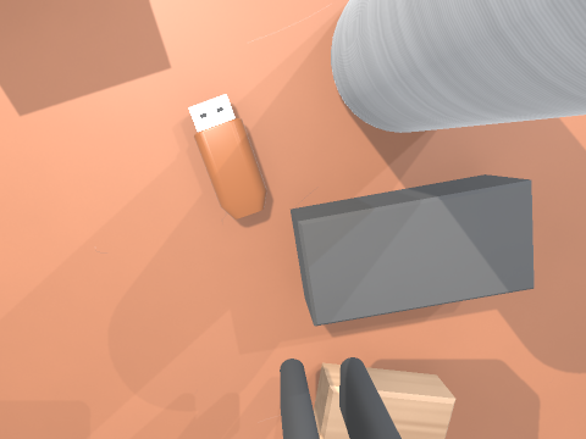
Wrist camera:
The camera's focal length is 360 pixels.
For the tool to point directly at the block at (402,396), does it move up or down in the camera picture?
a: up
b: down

b: down

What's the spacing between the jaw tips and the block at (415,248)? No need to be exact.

2 in

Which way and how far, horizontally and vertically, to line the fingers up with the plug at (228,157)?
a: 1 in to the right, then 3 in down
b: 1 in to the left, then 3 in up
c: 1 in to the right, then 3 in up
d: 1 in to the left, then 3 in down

b: 1 in to the left, then 3 in up

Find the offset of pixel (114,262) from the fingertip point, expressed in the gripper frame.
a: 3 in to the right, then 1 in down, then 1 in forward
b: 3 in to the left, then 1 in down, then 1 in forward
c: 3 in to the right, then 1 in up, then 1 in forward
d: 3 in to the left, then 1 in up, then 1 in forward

d: 3 in to the left, then 1 in up, then 1 in forward

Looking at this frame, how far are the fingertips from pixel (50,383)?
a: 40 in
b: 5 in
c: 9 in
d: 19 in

b: 5 in

